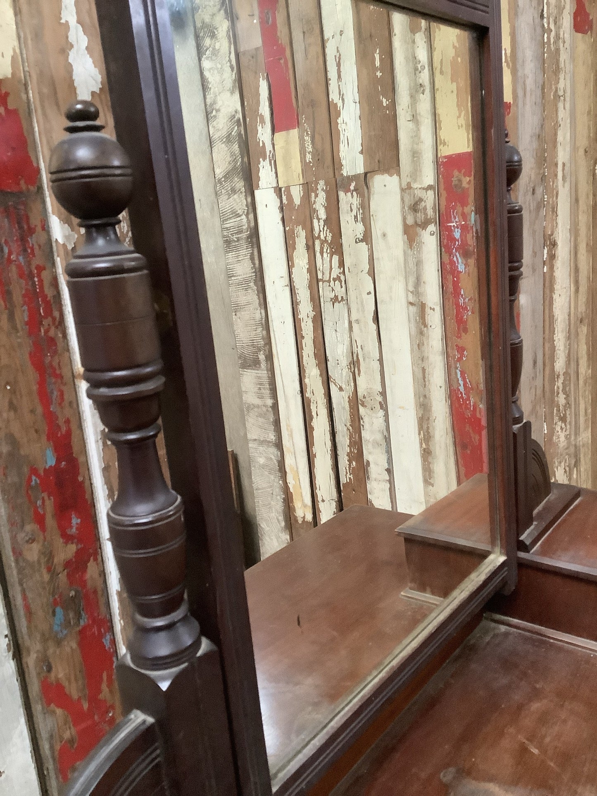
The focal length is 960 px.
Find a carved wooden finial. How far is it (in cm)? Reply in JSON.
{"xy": [125, 387], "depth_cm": 71.9}
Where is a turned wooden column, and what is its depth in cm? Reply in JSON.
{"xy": [515, 272], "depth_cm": 110.8}
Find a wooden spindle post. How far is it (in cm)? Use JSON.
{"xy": [528, 448], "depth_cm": 116.5}
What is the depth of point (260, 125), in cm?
123.4
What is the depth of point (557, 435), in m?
1.708
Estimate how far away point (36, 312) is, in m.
0.836
